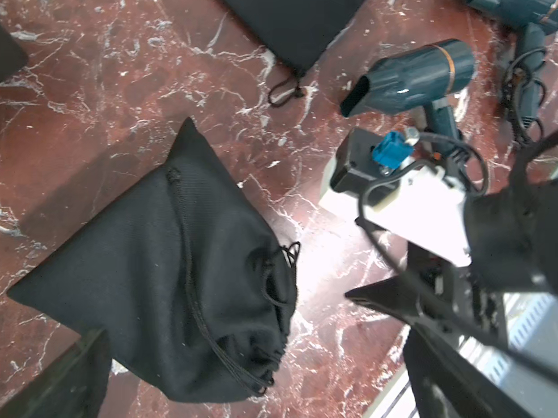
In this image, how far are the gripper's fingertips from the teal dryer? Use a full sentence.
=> The teal dryer sits 34.6 centimeters from the gripper's fingertips.
